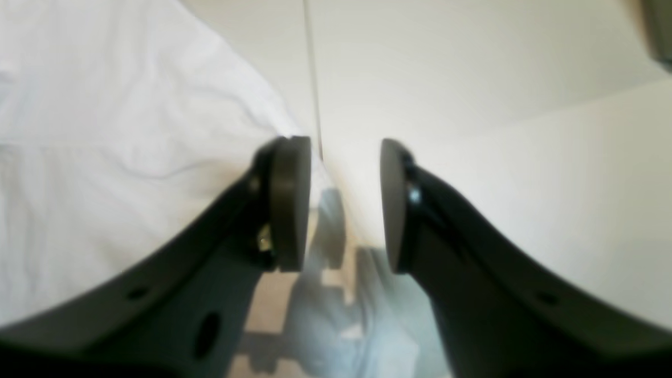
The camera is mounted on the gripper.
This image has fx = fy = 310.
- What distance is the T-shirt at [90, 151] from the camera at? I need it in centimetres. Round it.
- approx. 20 centimetres
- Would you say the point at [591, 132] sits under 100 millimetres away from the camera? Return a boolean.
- false
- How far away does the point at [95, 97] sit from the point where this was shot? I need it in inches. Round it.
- approx. 8 inches
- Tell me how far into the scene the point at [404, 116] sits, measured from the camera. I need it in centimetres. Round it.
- approx. 19 centimetres
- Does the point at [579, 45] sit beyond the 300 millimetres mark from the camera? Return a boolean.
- false
